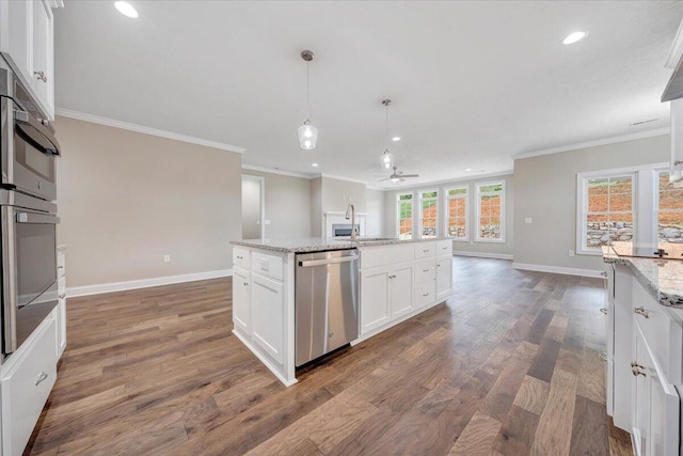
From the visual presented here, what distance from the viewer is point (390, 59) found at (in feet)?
7.57

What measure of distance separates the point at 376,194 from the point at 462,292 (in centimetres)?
687

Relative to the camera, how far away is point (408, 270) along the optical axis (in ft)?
8.63

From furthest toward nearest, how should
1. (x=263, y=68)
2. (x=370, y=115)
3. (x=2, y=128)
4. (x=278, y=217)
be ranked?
(x=278, y=217), (x=370, y=115), (x=263, y=68), (x=2, y=128)

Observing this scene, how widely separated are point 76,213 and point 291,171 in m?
4.53

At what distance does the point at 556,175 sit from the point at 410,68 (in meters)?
4.61

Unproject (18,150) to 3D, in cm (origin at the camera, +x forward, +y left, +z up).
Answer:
(105, 136, 33)

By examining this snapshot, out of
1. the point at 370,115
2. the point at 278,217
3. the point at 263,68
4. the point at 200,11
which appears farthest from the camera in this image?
the point at 278,217

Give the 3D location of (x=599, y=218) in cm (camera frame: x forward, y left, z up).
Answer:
(478, -491, 18)

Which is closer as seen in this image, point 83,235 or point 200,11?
point 200,11

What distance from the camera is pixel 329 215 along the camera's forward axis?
24.8 feet

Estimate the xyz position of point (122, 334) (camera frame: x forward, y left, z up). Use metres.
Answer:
(2.34, 2.05, -1.00)

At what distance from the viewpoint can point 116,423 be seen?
1322mm

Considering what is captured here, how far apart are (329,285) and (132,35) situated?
2.56 meters

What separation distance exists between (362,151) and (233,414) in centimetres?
480

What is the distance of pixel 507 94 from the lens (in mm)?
2932

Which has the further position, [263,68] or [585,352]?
[263,68]

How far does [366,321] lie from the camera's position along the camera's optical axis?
2.21 metres

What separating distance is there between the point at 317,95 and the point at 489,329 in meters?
3.13

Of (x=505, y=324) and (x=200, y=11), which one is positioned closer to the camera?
(x=200, y=11)

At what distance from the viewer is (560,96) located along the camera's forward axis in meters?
2.98

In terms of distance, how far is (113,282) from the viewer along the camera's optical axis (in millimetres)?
3758

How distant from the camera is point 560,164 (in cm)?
507
